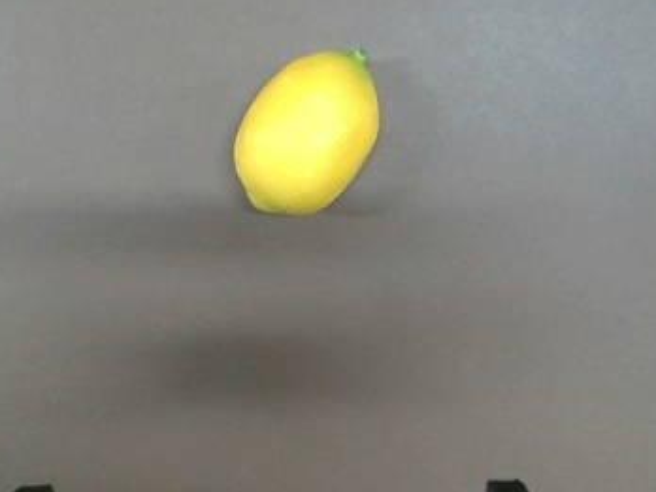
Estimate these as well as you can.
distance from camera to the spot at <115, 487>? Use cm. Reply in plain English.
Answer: The spot at <115, 487> sits 44.5 centimetres from the camera.
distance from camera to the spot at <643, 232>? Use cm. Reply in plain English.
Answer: The spot at <643, 232> sits 37.8 centimetres from the camera.
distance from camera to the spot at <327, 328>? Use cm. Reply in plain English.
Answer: The spot at <327, 328> sits 41.0 centimetres from the camera.
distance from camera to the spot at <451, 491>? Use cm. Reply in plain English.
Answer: The spot at <451, 491> sits 41.8 centimetres from the camera.
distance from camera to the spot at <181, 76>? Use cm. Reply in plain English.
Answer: The spot at <181, 76> sits 39.3 centimetres from the camera.
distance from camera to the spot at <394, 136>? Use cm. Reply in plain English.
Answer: The spot at <394, 136> sits 38.5 centimetres from the camera.
